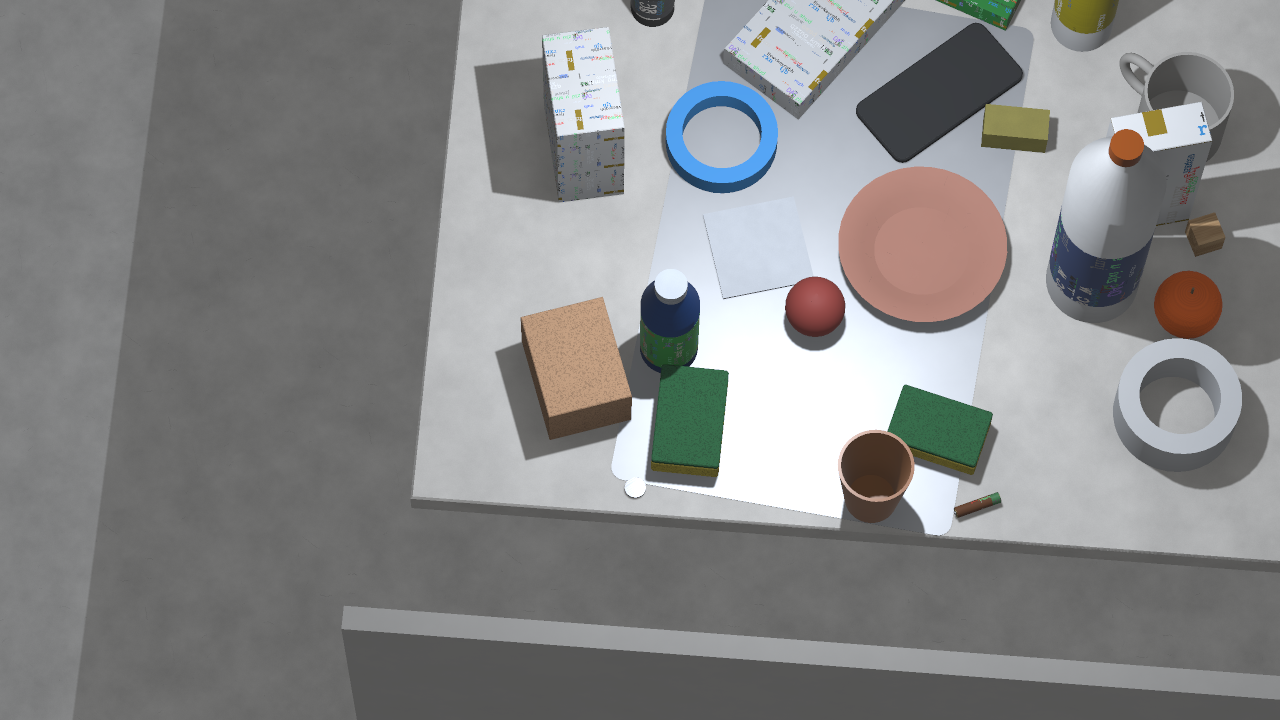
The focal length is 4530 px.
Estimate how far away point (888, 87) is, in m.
4.366
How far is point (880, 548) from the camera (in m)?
5.084
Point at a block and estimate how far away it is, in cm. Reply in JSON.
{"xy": [1205, 234], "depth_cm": 429.1}
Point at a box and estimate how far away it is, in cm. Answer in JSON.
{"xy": [583, 114], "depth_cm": 419.4}
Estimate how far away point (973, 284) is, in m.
4.286
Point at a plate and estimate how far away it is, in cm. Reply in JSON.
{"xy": [922, 244], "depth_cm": 431.0}
